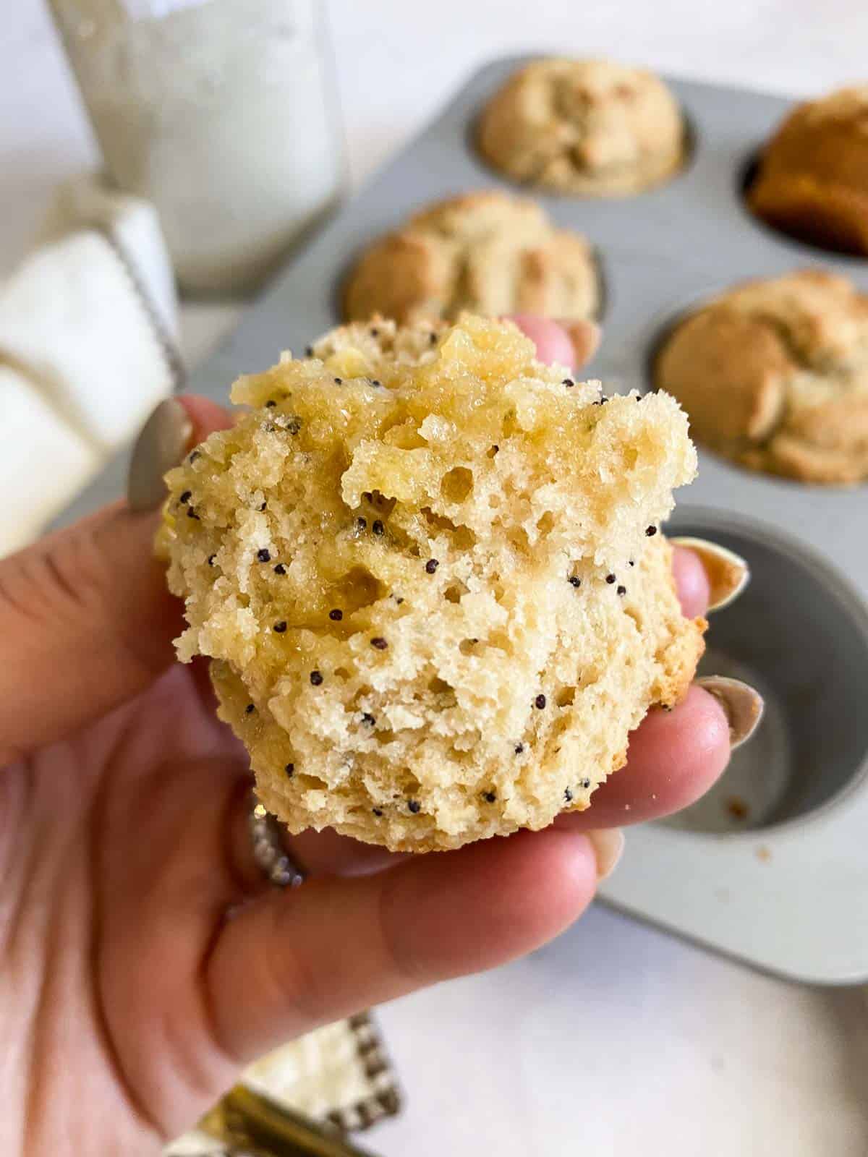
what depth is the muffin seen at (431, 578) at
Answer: From the viewpoint of this photo, the muffin seen at (431, 578) is 15.4 centimeters away.
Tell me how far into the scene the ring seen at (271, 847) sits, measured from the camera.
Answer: The range from the camera to the ring seen at (271, 847) is 21.0 centimeters.
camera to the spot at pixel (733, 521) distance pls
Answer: Relative to the camera, the spot at pixel (733, 521) sits at a depth of 26.8 centimeters.
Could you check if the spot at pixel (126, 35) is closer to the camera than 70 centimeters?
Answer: Yes
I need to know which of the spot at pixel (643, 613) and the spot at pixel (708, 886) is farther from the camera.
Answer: Looking at the spot at pixel (643, 613) and the spot at pixel (708, 886), the one further back is the spot at pixel (708, 886).
